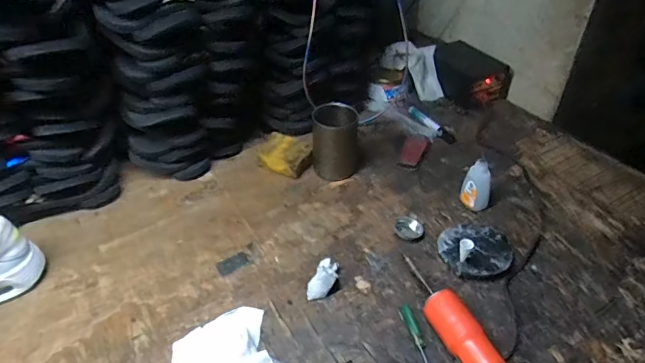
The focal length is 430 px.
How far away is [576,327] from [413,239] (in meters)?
0.227

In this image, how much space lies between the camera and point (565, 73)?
2.709 ft

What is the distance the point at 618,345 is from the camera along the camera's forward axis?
50.4cm

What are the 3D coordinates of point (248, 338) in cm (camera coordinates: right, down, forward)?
(-8.6, 18.2, 49.9)

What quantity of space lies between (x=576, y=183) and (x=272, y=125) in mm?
554

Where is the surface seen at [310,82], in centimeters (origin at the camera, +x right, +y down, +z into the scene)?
(-2.0, -17.5, 75.8)

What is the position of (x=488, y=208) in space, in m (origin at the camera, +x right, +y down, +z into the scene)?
(0.258, 0.042, 0.668)

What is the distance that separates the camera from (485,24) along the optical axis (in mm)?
968

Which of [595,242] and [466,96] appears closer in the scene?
[595,242]

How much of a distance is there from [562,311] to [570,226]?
0.161 m

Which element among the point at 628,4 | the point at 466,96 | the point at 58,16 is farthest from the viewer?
the point at 466,96

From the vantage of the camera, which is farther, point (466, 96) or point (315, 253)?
point (466, 96)

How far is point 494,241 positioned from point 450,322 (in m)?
0.169

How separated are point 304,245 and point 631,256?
462 mm

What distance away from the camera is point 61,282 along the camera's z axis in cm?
58.3

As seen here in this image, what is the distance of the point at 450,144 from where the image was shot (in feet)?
2.700

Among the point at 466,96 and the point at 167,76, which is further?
the point at 466,96

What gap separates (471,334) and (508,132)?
50.2 cm

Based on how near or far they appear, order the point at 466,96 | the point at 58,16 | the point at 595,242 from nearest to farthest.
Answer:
the point at 58,16 < the point at 595,242 < the point at 466,96

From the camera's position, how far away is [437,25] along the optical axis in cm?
107.0

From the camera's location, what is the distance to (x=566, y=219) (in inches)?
26.03

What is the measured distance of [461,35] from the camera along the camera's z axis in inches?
40.41

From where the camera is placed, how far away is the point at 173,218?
0.684 metres
